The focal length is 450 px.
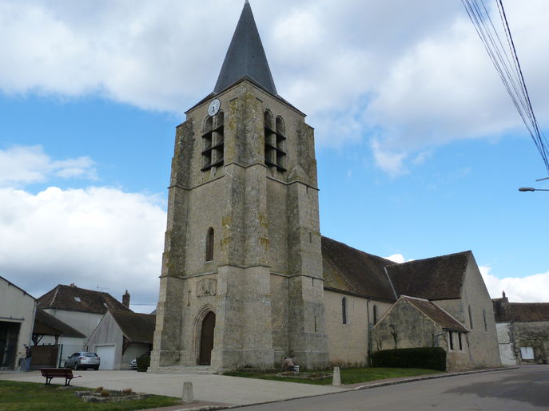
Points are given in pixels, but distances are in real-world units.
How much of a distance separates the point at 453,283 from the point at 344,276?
8.41 m

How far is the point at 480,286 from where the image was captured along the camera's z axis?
34969 millimetres

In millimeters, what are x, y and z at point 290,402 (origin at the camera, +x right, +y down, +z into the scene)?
(434, 5371, 12116)

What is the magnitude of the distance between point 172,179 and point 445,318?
63.6ft

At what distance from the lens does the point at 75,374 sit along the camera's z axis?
69.2 ft

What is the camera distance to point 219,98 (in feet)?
91.7

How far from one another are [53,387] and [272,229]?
13.7 metres

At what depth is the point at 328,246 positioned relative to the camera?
32091 millimetres

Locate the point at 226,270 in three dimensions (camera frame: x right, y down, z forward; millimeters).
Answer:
(-2360, 3184, 22057)

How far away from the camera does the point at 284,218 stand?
86.1 ft

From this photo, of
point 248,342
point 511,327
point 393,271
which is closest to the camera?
point 248,342

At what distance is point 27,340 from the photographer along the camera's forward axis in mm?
27338

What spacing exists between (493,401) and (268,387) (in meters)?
7.07

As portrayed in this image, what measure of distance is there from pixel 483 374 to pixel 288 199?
14.3m

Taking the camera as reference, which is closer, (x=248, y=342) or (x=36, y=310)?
(x=248, y=342)

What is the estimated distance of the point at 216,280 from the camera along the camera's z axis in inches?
924

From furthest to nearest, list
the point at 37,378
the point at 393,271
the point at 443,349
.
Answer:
1. the point at 393,271
2. the point at 443,349
3. the point at 37,378

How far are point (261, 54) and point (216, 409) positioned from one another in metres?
25.3

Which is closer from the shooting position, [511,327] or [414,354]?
[414,354]

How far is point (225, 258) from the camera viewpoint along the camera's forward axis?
22351mm

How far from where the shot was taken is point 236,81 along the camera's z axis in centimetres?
2683

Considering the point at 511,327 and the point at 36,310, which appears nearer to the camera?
the point at 36,310

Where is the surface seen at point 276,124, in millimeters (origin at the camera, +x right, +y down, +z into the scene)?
(150, -5100, 28568)
